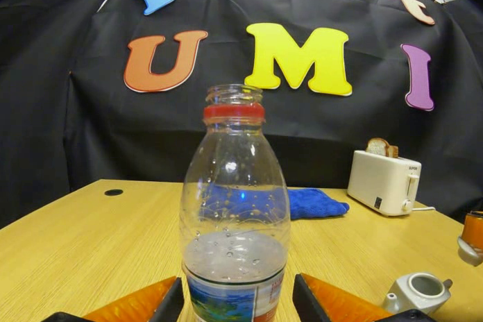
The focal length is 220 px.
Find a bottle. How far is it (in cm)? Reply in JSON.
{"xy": [235, 200], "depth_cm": 9.5}
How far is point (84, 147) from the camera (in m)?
0.63
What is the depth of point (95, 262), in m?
0.24
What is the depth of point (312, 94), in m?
0.56
